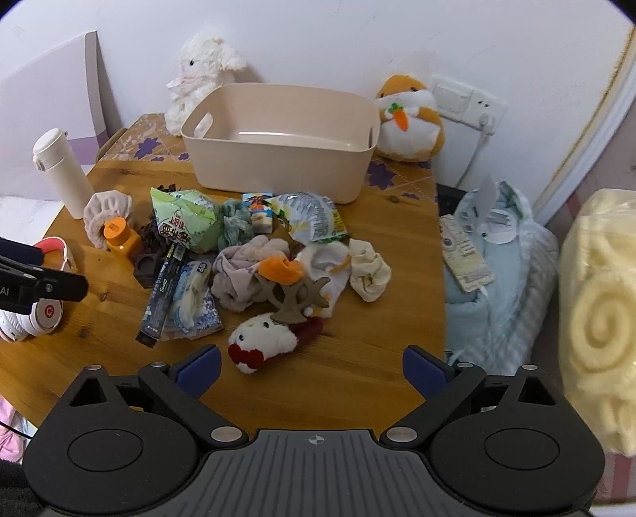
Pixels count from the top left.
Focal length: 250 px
<question>Which is closest to the camera between the point at (144, 385) and the point at (307, 184)? Tell me briefly.</question>
<answer>The point at (144, 385) is nearer the lens.</answer>
<question>Let me know the depth of the point at (472, 415). Answer in millimeters. Tell me briefly.</question>
<answer>Roughly 52 mm.</answer>
<question>I need the actual distance from the point at (262, 189) to the point at (335, 154), not the on-screen one. Answer in millimeters. Tell me briefly.</question>
<answer>Around 119 mm, point to point.</answer>
<question>Work out whether the point at (262, 189) or the point at (193, 380) is the more distant one. Tell me briefly.</question>
<answer>That's the point at (262, 189).</answer>
<question>Of the point at (204, 187) and the point at (335, 154), which lies nearer to the camera? Tell me briefly.</question>
<answer>I'd say the point at (335, 154).</answer>
